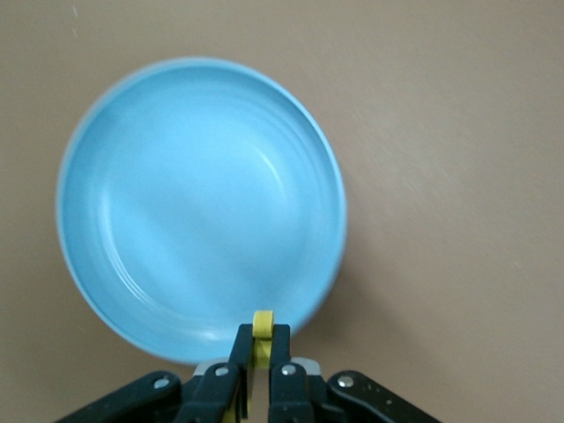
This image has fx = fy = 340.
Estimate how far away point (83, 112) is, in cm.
25.6
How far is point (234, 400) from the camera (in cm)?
10.9
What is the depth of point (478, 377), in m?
0.22
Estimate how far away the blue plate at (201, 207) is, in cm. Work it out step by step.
True size ≈ 19.4 cm
Edge pixels: (64, 255), (335, 159)
Size in pixels = sqrt((335 - 64)^2 + (255 - 159)^2) = 288 px
Distance from the camera = focal length * true size / size in pixels = 340 * 19.4 / 288 = 22.9 cm
